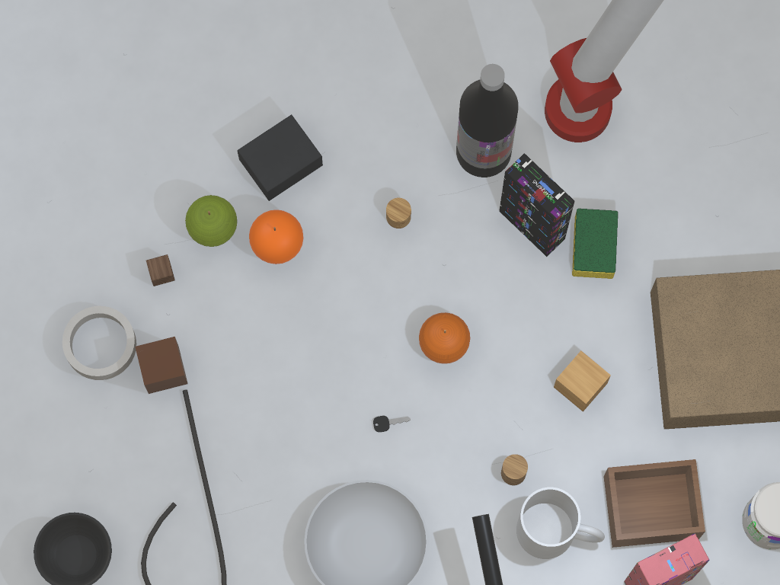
From where this photo was taken, how far away is the bin at x=653, y=503 (feet)? Answer: Its depth is about 10.0 feet.
From where this photo was taken, how far away is the bottle at x=487, y=124 (feet)? Answer: Its depth is about 9.8 feet.
From where this photo was taken, how far away is the cube at x=161, y=365 (feet)? Answer: Its depth is about 10.0 feet.
From where this photo was taken, how far away is the box at x=670, y=564 (feet)? Answer: Its depth is about 9.4 feet.
From where this photo was taken, how far away is the spot at pixel x=479, y=153 (feet)? Answer: Its depth is about 10.1 feet.
From where this photo was taken, how far away is the spot at pixel x=663, y=334 (feet)? Answer: Its depth is about 10.0 feet.
